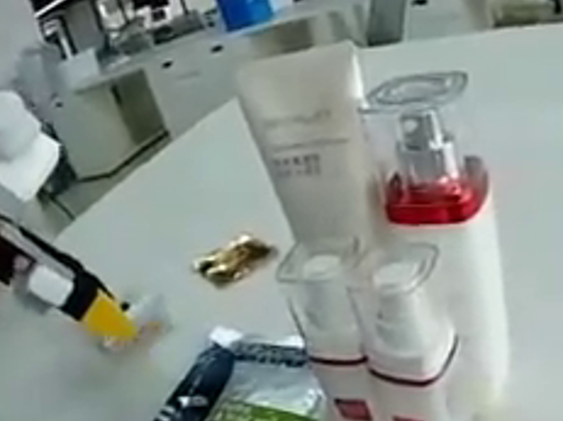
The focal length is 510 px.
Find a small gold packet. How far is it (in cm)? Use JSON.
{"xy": [225, 264], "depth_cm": 45.3}
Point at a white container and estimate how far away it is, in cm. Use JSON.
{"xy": [300, 98], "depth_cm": 19.6}
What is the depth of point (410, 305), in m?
0.16
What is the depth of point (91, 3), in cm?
482.7
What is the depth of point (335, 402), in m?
0.21
